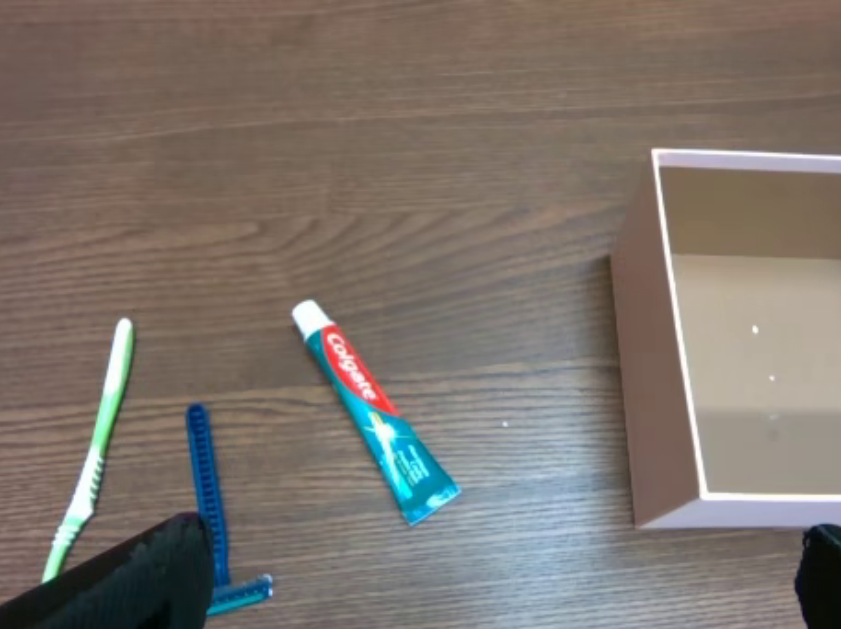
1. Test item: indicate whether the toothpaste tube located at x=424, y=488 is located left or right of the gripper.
Left for the toothpaste tube located at x=424, y=488.
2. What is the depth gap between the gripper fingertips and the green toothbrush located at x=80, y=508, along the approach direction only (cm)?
17.0 centimetres more.
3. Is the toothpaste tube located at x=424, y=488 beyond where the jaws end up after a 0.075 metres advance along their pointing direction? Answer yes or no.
Yes.
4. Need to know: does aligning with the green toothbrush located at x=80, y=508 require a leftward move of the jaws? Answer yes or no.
Yes.
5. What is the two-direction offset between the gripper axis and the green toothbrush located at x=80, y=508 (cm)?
It's 22.8 centimetres left and 15.0 centimetres down.
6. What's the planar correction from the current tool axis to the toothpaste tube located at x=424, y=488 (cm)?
Shift 4.6 centimetres left and 14.6 centimetres down.
